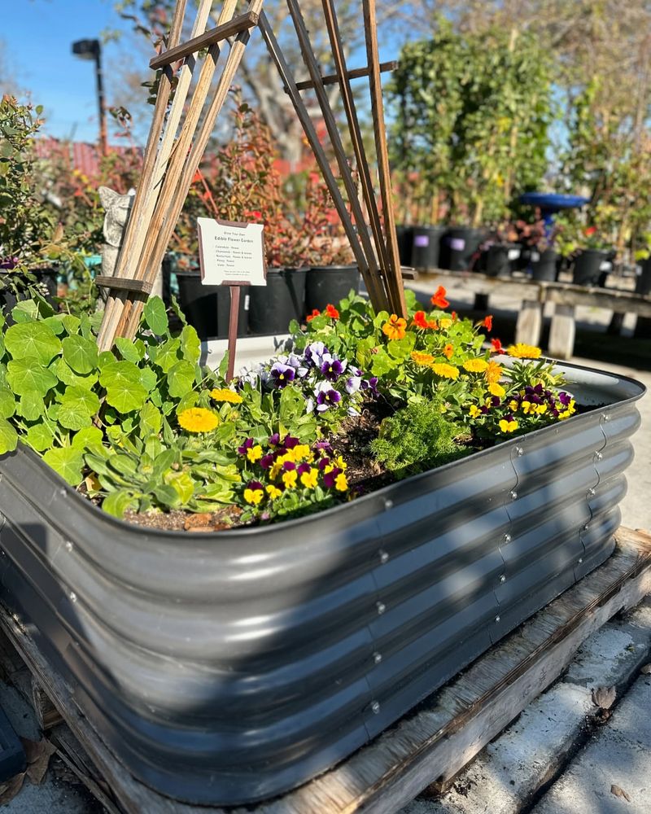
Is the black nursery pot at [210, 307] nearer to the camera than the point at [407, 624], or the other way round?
Of the point at [407, 624] and the black nursery pot at [210, 307], the one in front from the camera's view is the point at [407, 624].
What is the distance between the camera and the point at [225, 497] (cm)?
The distance from the camera to the point at [225, 497] is 196.9 centimeters.
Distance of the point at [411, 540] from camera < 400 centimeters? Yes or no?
Yes.
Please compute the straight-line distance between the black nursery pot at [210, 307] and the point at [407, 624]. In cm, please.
The direct distance between the black nursery pot at [210, 307] and the point at [407, 624] works out to 180.7 centimeters.
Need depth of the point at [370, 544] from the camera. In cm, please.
The estimated depth of the point at [370, 544] from the camera is 173.1 centimeters.
